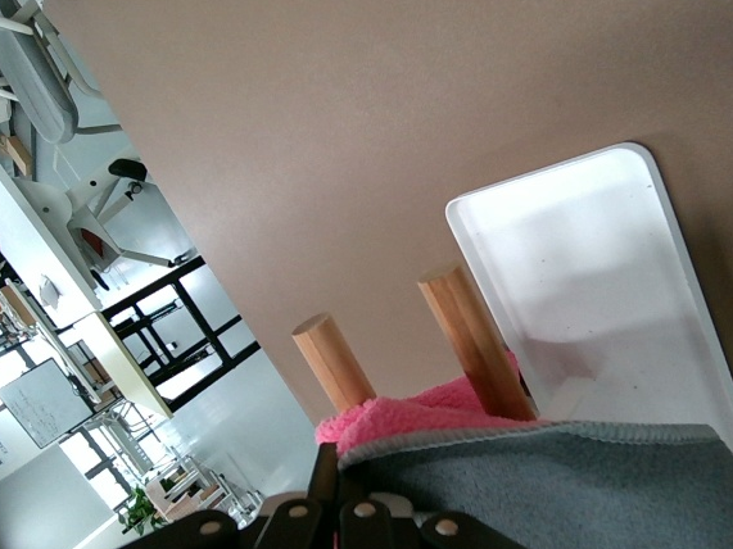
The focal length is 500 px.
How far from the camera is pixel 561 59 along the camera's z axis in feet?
0.595

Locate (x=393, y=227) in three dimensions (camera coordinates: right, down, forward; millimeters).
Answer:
(16, -27, 294)

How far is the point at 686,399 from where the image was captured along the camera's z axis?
0.214m

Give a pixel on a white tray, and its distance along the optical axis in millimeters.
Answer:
[603, 277], 211 millimeters

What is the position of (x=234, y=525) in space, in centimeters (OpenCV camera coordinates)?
(-3.0, 5.8, 11.3)

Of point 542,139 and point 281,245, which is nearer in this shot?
point 542,139

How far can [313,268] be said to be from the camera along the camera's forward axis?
38.1cm

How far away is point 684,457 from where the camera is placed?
12.3 centimetres

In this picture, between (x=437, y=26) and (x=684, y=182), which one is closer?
(x=684, y=182)

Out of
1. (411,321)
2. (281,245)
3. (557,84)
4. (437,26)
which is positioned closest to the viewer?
(557,84)

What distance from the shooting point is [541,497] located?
0.130 m

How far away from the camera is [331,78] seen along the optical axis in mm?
266

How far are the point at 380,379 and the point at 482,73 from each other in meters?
0.260

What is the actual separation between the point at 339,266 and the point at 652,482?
0.256 metres

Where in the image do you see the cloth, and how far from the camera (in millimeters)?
(564, 497), 129 millimeters

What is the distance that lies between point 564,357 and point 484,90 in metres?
0.137

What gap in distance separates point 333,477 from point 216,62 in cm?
29.1

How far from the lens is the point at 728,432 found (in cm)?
20.9

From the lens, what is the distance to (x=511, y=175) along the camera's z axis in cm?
22.0
